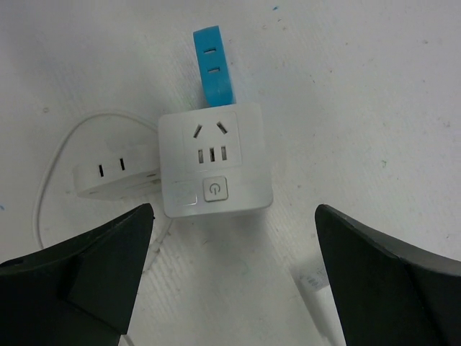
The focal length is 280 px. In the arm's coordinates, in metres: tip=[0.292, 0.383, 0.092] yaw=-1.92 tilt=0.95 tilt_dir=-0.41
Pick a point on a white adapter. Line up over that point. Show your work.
White adapter: pixel (115, 173)
Where the gripper would land: (233, 211)
Gap right in the image ~ -0.065 m
Gap up in the image ~ 0.021 m
Image right, in the arm's axes = (cos(yaw), sin(yaw)) = (cos(-1.92), sin(-1.92)) = (-0.342, -0.940)
Image up, in the arm's axes = (-sin(yaw), cos(yaw)) = (0.940, -0.342)
Move = gap right * image right + gap up * image up = -0.065 * (-0.342, -0.940) + 0.021 * (0.940, -0.342) = (0.042, 0.054) m
Goal = tip + move = (0.292, 0.383) + (0.042, 0.054) = (0.334, 0.437) m
Length of the move = sqrt(0.042**2 + 0.054**2) = 0.068 m
Lined up before moving (within 0.02 m)? 0.068 >= 0.02, so no
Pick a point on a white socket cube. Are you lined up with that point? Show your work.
White socket cube: pixel (214, 160)
Where the gripper would land: (233, 211)
Gap right in the image ~ -0.010 m
Gap up in the image ~ 0.027 m
Image right, in the arm's axes = (cos(yaw), sin(yaw)) = (cos(-1.92), sin(-1.92)) = (-0.342, -0.940)
Image up, in the arm's axes = (-sin(yaw), cos(yaw)) = (0.940, -0.342)
Move = gap right * image right + gap up * image up = -0.010 * (-0.342, -0.940) + 0.027 * (0.940, -0.342) = (0.029, 0.000) m
Goal = tip + move = (0.292, 0.383) + (0.029, 0.000) = (0.321, 0.383) m
Length of the move = sqrt(0.029**2 + 0.000**2) = 0.029 m
Lined up (within 0.02 m)? 0.029 >= 0.02, so no
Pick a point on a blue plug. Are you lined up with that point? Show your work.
Blue plug: pixel (214, 65)
Where the gripper would land: (233, 211)
Gap right in the image ~ -0.011 m
Gap up in the image ~ 0.083 m
Image right, in the arm's axes = (cos(yaw), sin(yaw)) = (cos(-1.92), sin(-1.92)) = (-0.342, -0.940)
Image up, in the arm's axes = (-sin(yaw), cos(yaw)) = (0.940, -0.342)
Move = gap right * image right + gap up * image up = -0.011 * (-0.342, -0.940) + 0.083 * (0.940, -0.342) = (0.082, -0.018) m
Goal = tip + move = (0.292, 0.383) + (0.082, -0.018) = (0.374, 0.365) m
Length of the move = sqrt(0.082**2 + (-0.018)**2) = 0.084 m
Lined up (within 0.02 m)? 0.084 >= 0.02, so no
